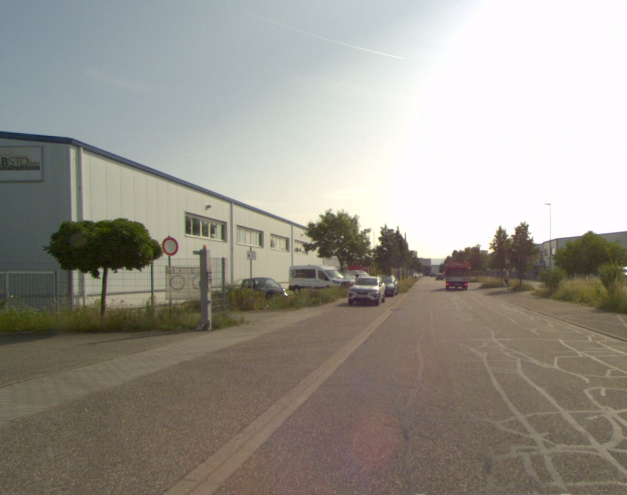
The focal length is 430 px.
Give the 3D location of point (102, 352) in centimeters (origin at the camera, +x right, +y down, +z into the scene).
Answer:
(-429, 232, 1056)

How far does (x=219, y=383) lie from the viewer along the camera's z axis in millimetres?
7152

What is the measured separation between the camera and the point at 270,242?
149 feet

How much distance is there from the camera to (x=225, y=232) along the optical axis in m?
36.9

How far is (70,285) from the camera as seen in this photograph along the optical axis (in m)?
22.3

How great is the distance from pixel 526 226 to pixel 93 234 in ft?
106

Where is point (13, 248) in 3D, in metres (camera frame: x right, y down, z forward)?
(-12.61, 0.21, 23.13)

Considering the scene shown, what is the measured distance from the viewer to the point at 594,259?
40.4m

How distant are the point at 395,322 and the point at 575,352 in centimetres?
781

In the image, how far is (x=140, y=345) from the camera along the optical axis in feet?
37.4

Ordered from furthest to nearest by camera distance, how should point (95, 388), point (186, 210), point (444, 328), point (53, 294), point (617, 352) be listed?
point (186, 210) → point (53, 294) → point (444, 328) → point (617, 352) → point (95, 388)

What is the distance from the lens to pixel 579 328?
11677 millimetres

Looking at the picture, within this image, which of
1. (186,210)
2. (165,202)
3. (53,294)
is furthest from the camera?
(186,210)

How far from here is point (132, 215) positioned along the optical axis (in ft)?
86.4

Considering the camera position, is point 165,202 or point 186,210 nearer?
point 165,202

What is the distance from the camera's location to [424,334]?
1198 centimetres

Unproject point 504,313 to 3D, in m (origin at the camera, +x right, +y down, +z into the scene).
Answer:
(8.27, 2.83, 16.95)

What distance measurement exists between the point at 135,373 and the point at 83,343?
15.1 ft

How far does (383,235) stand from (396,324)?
2402cm

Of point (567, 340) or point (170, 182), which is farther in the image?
point (170, 182)

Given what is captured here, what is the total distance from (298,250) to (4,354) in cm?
4401

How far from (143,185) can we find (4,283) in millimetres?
9409

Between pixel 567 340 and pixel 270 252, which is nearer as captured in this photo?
pixel 567 340
